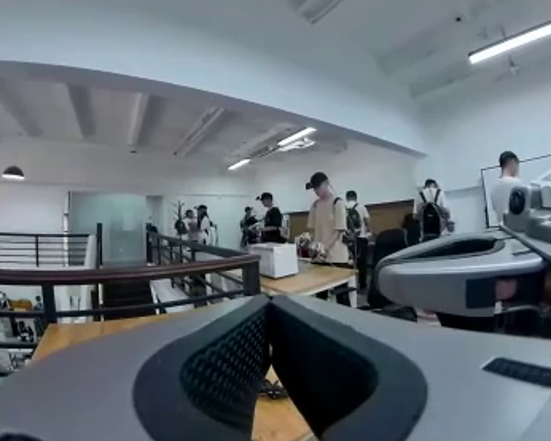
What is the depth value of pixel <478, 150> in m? approx. 3.04 m
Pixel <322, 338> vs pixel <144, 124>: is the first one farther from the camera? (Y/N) N
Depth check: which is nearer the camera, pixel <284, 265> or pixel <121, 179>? pixel <284, 265>
